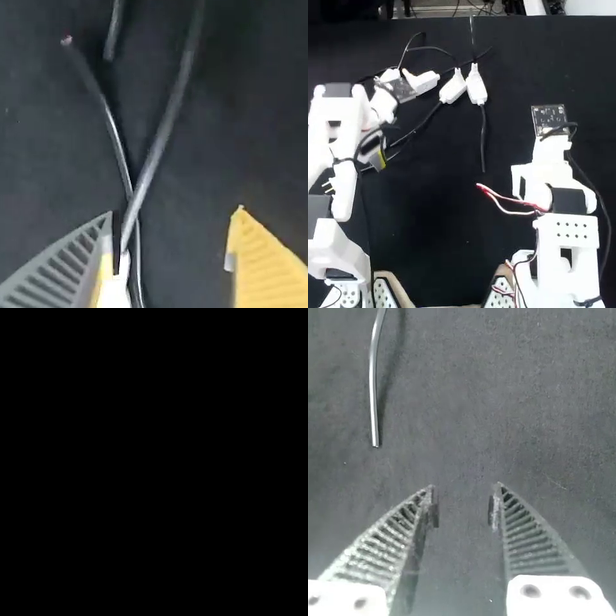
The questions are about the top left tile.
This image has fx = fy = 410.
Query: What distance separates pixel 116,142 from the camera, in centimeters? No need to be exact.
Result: About 16cm
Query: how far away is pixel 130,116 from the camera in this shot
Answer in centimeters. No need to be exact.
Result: About 16cm
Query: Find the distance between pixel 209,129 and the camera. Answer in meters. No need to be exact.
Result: About 0.16m
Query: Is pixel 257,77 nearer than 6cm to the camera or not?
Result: No
